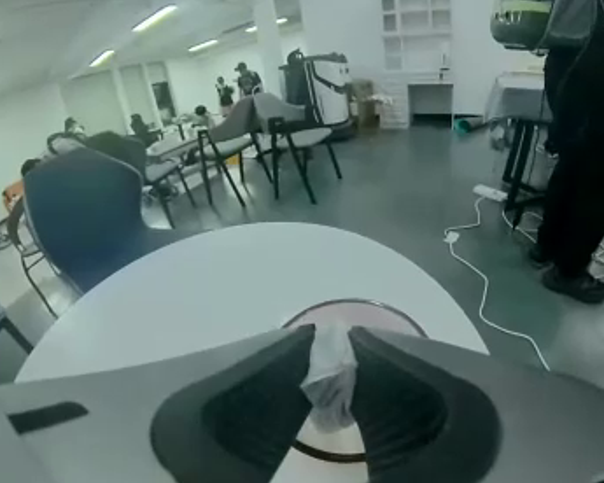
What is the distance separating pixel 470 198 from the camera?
2.097 metres

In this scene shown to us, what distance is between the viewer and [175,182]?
3.441 meters

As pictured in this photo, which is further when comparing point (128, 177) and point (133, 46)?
point (133, 46)

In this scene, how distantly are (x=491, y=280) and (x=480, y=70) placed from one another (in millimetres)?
4381

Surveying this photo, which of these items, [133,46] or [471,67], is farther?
[133,46]

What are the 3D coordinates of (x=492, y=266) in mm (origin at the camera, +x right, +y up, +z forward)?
(1194, -196, 1456)

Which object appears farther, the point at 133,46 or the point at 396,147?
the point at 133,46

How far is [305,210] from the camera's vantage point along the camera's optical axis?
2444 millimetres

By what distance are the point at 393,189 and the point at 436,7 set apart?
3.704 m

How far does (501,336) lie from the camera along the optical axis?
111.0 cm

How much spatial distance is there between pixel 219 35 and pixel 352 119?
540.3cm

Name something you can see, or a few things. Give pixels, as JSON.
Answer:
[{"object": "table", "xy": [203, 289]}, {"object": "plate", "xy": [368, 314]}]

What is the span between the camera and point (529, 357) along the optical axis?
97.8 centimetres

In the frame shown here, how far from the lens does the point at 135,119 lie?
19.686ft

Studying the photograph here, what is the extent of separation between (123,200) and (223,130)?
1.377 meters

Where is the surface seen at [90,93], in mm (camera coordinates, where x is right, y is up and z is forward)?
(-6732, 4278, 6352)

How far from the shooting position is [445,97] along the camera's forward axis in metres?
4.074

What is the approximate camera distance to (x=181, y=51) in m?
6.383
